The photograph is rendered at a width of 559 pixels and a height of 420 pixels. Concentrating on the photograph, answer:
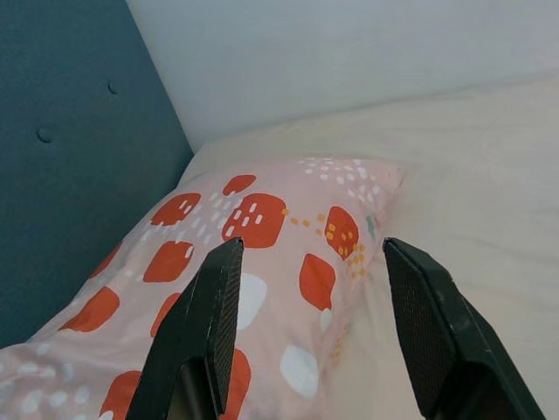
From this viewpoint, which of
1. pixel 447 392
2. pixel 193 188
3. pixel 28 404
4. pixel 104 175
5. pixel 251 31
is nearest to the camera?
pixel 447 392

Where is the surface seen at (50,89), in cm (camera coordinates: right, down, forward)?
(-34.2, -17.3, 51.8)

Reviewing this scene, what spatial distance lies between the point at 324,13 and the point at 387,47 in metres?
0.167

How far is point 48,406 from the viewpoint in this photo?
279mm

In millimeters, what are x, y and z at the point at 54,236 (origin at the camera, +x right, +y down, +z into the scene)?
(-315, 42, 487)

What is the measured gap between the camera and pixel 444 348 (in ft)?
0.235

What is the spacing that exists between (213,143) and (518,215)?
2.319ft

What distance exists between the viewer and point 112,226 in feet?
1.974

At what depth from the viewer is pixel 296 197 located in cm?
43.6

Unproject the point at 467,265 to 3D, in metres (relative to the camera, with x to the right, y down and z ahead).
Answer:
(0.251, 0.079, 0.471)

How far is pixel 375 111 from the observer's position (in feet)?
2.866

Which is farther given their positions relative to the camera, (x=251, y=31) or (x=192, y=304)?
(x=251, y=31)

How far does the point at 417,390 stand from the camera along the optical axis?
85 mm

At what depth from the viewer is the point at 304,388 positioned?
0.991ft

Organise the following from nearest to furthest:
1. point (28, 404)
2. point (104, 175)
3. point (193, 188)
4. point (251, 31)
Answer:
1. point (28, 404)
2. point (193, 188)
3. point (104, 175)
4. point (251, 31)

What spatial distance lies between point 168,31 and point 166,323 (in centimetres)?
90.8

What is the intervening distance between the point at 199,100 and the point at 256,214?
2.010ft

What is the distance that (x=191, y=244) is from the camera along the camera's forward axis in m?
0.380

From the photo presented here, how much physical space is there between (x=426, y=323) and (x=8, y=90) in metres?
0.565

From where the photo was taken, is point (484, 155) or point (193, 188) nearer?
point (193, 188)

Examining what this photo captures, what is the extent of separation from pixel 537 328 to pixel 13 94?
2.303 ft

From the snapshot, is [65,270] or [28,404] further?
[65,270]

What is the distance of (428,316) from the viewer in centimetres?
8.0
